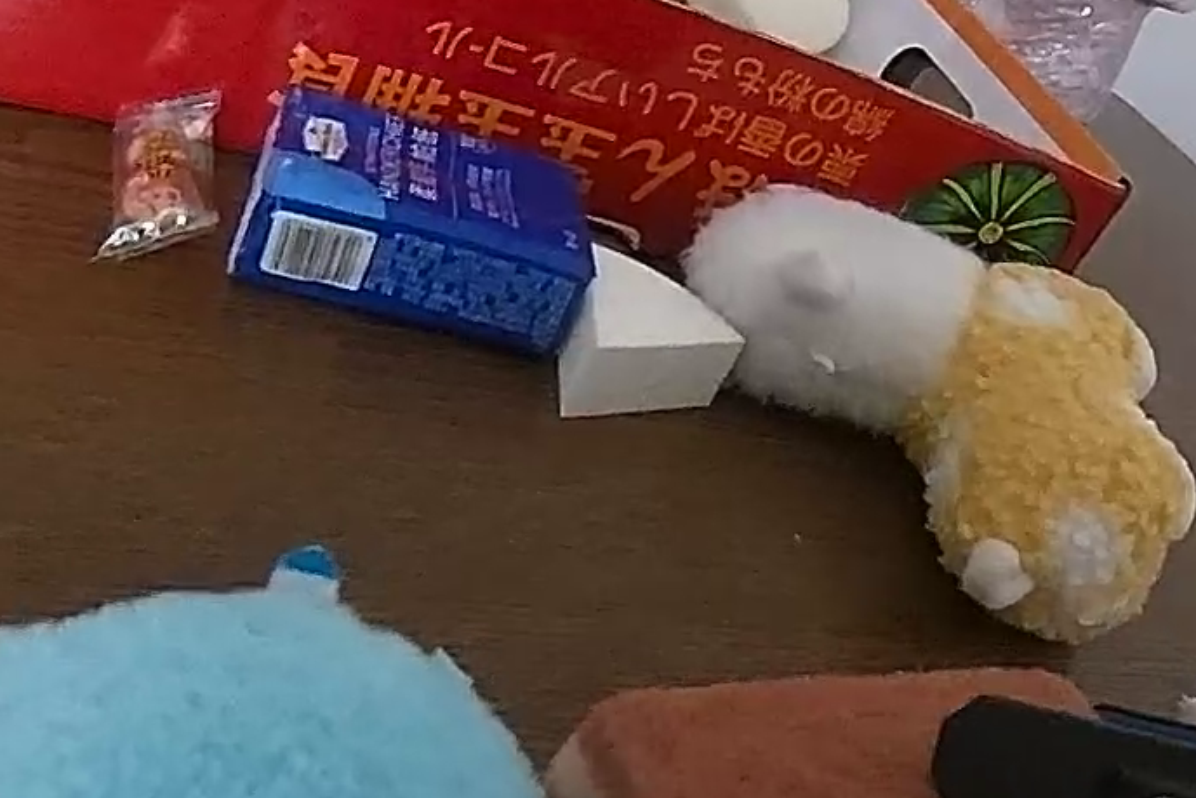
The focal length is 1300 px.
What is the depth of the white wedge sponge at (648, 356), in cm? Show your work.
Actual size ≈ 3.2 cm
Edges: (629, 414), (674, 282)
Size in the image = sqrt((674 - 629)^2 + (414 - 282)^2) = 139 px
Depth = focal length * actual size / size in the image = 1300 * 3.2 / 139 = 29.9 cm
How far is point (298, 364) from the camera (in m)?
0.243
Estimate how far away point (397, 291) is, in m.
0.259
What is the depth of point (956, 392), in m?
0.289
